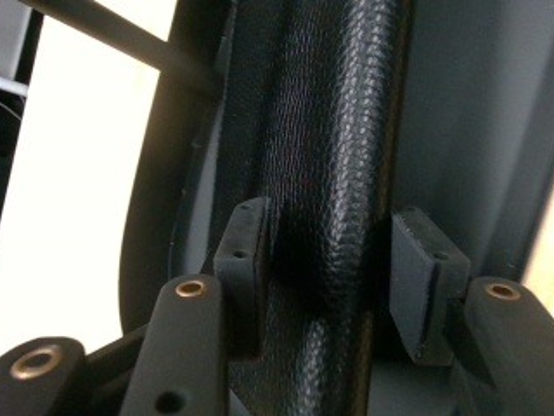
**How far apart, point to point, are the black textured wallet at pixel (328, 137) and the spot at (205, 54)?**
~10.9 cm

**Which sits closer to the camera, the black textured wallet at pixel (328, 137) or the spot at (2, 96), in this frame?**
the black textured wallet at pixel (328, 137)

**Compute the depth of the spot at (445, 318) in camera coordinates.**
~7.3 cm

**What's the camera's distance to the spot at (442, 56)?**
~13.2 cm

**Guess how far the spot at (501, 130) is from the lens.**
~11.9 cm

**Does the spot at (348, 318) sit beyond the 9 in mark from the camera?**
no

